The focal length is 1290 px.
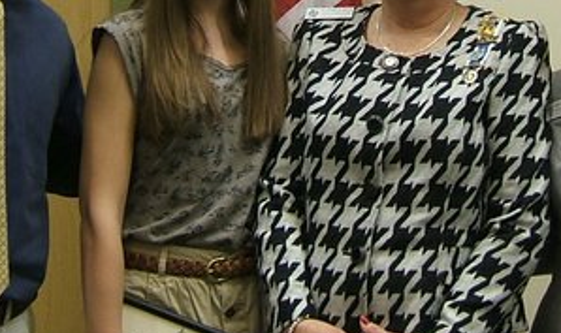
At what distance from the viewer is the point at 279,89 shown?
2.15 m

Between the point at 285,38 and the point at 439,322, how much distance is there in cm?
61

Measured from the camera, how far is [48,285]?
13.4 feet

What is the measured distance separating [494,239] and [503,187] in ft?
0.28

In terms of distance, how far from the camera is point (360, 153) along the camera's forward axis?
6.59 feet

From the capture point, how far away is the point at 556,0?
288 centimetres

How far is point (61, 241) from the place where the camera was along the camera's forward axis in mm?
4094

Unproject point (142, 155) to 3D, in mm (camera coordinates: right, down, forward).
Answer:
(-225, -19, 2155)

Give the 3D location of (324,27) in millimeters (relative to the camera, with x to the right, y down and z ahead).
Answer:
(75, -237, 2196)

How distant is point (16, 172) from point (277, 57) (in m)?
0.46

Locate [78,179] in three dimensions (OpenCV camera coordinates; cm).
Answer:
(-36, 2, 234)

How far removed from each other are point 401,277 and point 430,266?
0.15 ft

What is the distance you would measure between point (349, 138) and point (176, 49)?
0.32m

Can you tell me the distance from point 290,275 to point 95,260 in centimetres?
32

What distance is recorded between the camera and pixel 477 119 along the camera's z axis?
1.98 meters

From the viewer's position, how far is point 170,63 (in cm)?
210

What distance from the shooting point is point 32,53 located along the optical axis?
2143mm

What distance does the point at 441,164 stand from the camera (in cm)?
197
